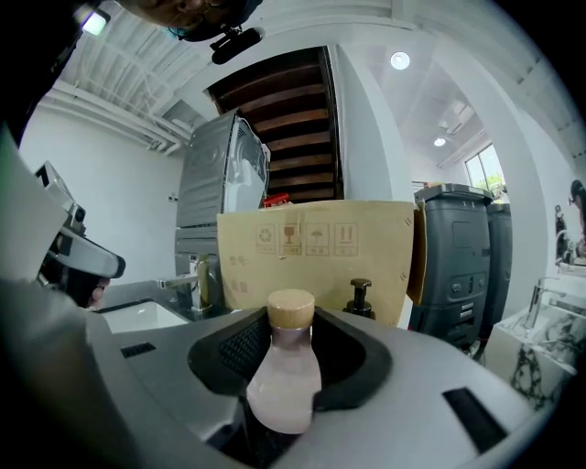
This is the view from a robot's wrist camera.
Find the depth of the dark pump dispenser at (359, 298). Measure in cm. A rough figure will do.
22 cm
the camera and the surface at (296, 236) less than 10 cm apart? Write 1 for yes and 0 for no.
0
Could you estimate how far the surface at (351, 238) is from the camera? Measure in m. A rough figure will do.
0.28 m
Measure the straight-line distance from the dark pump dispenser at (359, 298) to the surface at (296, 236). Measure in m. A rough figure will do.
0.18 m
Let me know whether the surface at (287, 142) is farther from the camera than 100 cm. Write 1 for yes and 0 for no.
1
